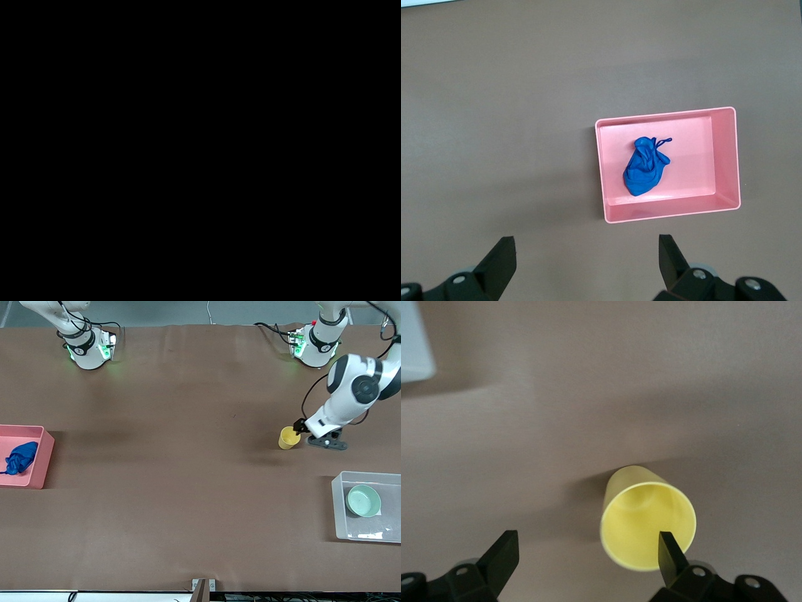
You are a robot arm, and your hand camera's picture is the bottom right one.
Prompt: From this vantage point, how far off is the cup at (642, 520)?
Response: Somewhere near 253 millimeters.

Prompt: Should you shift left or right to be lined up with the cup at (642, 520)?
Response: Right, judging by the image.

